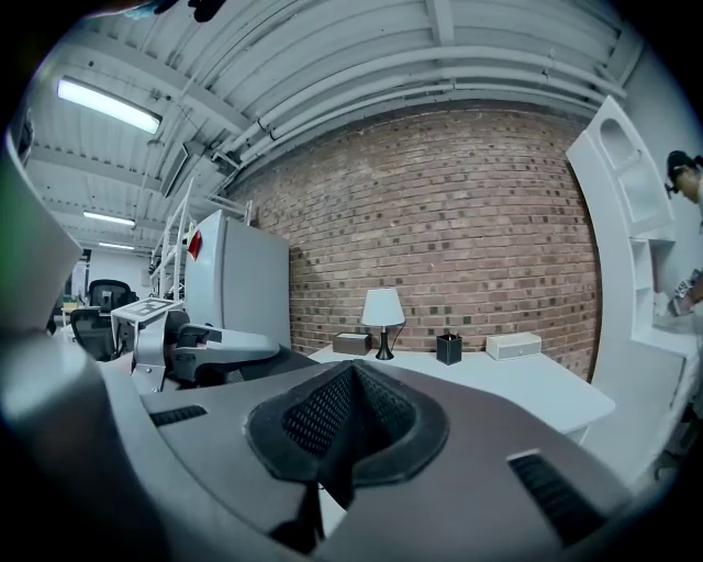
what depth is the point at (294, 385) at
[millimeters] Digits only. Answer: 71
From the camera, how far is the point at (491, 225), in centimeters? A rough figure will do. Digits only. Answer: 75
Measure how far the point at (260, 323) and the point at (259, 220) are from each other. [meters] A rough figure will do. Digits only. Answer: 1.08
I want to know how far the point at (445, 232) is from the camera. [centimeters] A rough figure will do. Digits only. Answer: 85
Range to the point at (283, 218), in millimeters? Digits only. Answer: 1331
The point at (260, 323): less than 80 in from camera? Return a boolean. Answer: true
